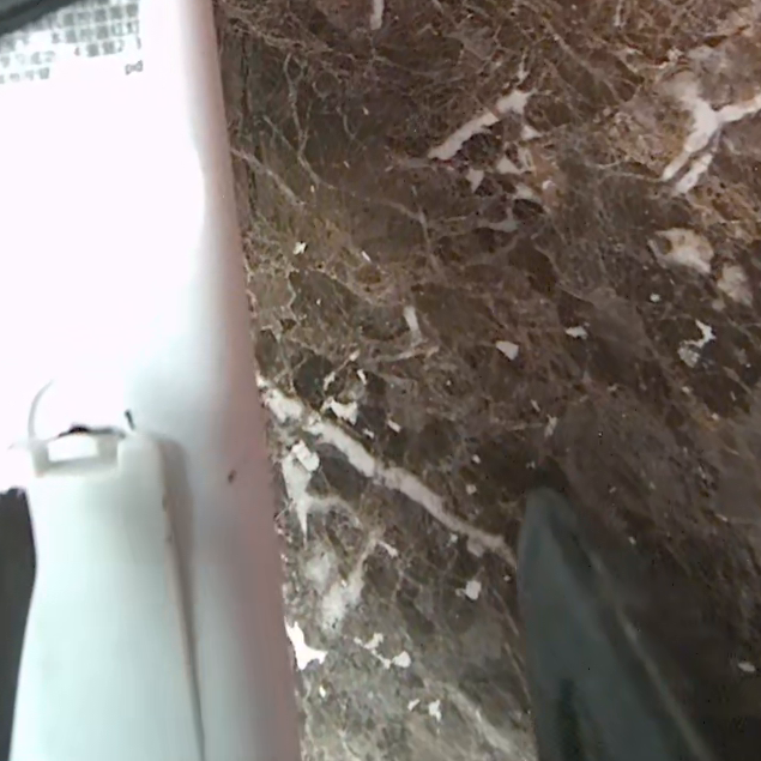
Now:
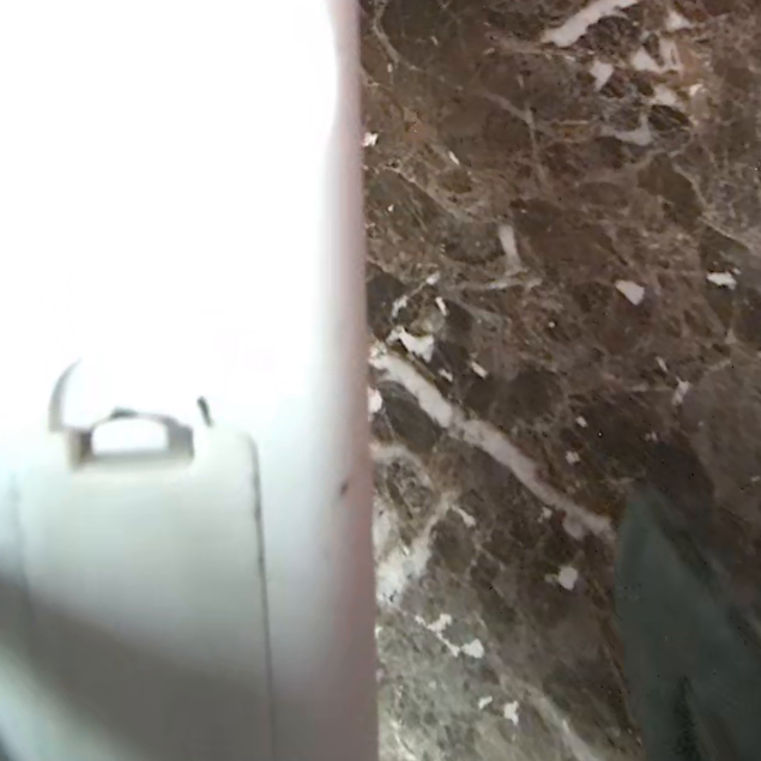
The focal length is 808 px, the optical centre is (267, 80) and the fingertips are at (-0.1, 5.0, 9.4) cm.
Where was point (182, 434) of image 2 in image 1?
[111, 443]
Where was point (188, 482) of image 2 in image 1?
[117, 478]
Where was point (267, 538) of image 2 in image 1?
[178, 521]
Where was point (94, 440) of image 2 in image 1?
[50, 451]
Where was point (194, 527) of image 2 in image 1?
[123, 512]
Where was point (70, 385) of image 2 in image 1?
[39, 407]
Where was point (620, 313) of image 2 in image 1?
[500, 367]
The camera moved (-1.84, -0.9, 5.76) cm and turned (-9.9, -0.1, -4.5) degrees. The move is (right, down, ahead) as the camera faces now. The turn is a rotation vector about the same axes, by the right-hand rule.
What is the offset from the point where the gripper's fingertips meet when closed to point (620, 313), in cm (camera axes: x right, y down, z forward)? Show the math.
Same point in image 1: (500, 367)
Lens distortion: small
Corrected for the turn = (500, 367) rotated by (9.9, 0.1, 4.5) degrees = (474, 234)
Disparity in x = 474 − 620 = -146 px
Pixels from centre = 474 − 267 = 207 px
Depth = (focal length × move right − pixels from centre × move ahead) / disparity = (808 × (-1.84) − 207 × 5.76) / (-146) = (-1486.72 − 1192.32) / (-146) = -2679.04 / (-146) = 18.3 cm
Right of the camera ≈ 8.0 cm
Down from the camera ≈ 4.9 cm
From the fingertips = (right, down, depth) − fingertips = (8.0, 4.9, 18.3) − (-0.1, 5.0, 9.4) = (8.1, -0.1, 8.9) cm
Between the fingers? no
